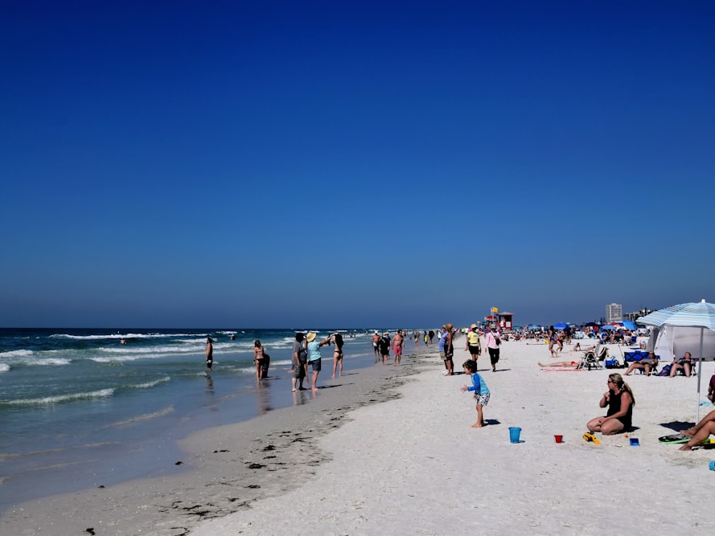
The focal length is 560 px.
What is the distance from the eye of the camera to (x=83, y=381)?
66.6ft

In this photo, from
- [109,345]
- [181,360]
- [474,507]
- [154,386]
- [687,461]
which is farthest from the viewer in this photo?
[109,345]

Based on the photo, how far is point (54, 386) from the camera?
60.4 ft

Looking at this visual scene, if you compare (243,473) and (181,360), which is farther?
(181,360)

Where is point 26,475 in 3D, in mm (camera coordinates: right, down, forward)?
(-4608, 2888, 7675)

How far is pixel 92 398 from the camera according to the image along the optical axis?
15.4 metres

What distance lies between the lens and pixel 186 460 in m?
8.39

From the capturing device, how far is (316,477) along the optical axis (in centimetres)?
702

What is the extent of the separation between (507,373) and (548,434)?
10.9m

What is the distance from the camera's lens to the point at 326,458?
8.07 metres

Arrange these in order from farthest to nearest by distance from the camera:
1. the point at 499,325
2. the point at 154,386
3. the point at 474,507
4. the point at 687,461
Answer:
1. the point at 499,325
2. the point at 154,386
3. the point at 687,461
4. the point at 474,507

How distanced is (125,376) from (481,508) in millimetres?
19896

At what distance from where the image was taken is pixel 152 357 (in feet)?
128

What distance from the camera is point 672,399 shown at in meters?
12.3

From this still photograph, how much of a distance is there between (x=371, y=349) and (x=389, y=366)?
21.6m

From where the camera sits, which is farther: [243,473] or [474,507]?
[243,473]

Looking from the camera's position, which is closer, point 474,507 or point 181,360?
point 474,507

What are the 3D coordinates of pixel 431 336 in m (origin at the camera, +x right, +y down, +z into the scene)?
(8.33, 7.73, 62.72)

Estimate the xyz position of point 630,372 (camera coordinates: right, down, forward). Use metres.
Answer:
(8.58, 3.29, 17.55)

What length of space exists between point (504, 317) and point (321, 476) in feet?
228

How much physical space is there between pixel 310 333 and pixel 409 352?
27.3 m

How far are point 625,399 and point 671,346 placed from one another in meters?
13.3

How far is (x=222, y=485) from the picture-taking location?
6895 mm
